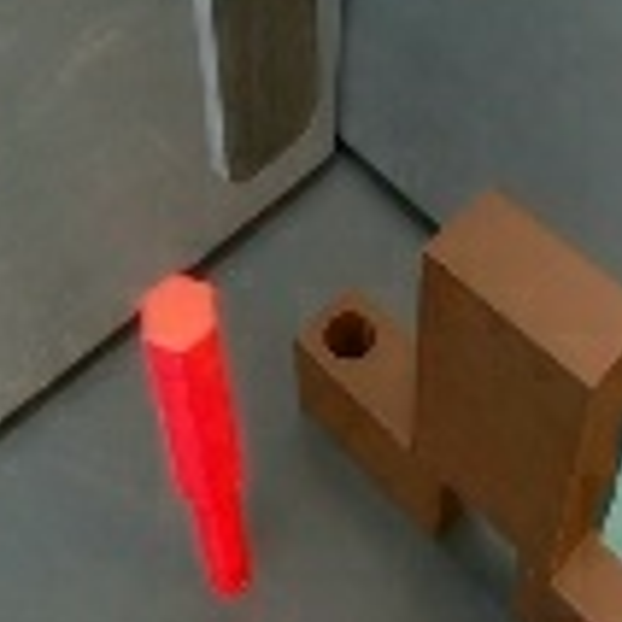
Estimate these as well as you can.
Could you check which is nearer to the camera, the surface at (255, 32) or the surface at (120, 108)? the surface at (255, 32)
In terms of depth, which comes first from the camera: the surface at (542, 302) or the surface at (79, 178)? the surface at (542, 302)
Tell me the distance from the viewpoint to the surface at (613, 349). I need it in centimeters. 24.4 cm
